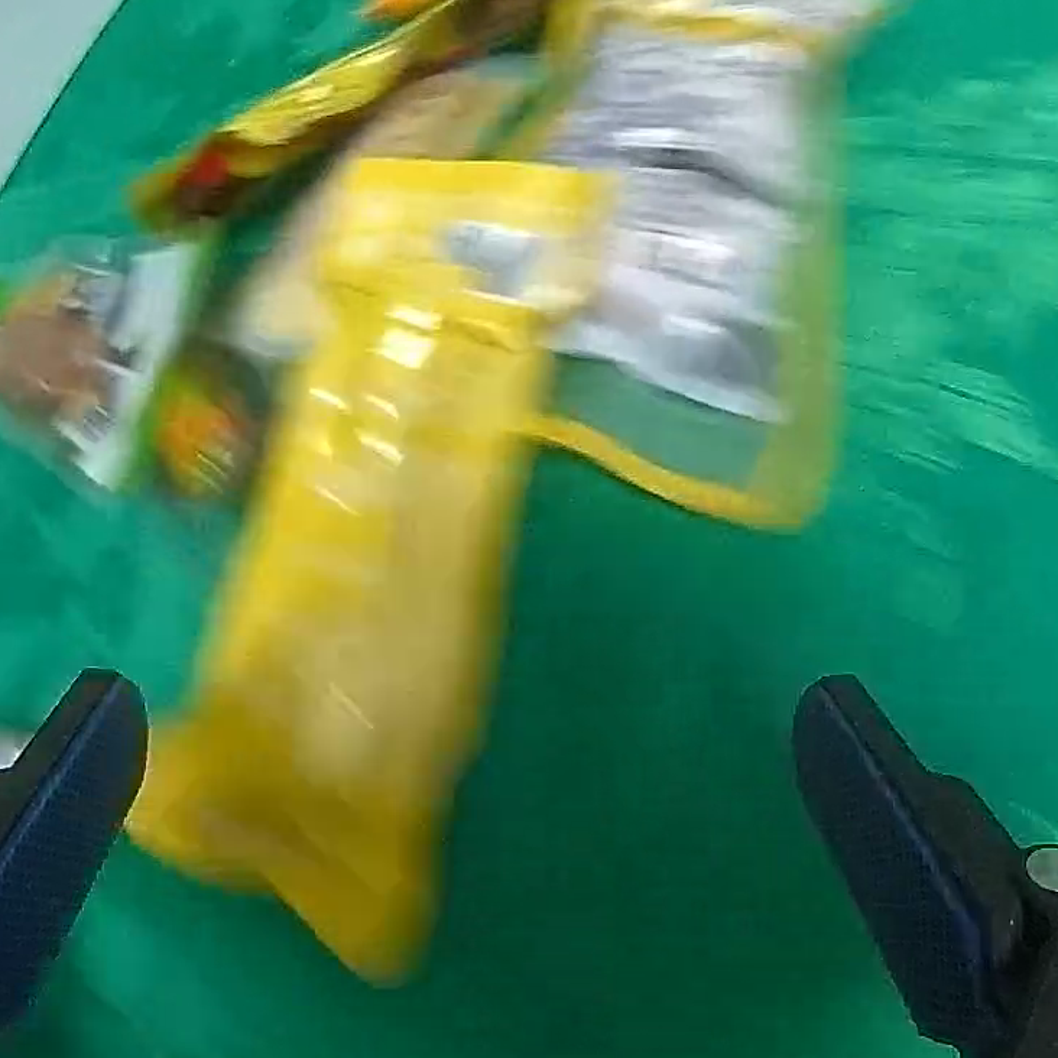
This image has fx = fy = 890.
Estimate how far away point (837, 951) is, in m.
0.119
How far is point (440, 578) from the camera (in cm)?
15.5
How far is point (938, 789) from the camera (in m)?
0.081
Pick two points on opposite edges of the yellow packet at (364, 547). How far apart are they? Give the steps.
True size ≈ 5.0 cm
Edges: (249, 519), (501, 582)
Size in the image = √((501 - 249)² + (582 - 519)²) = 260 px
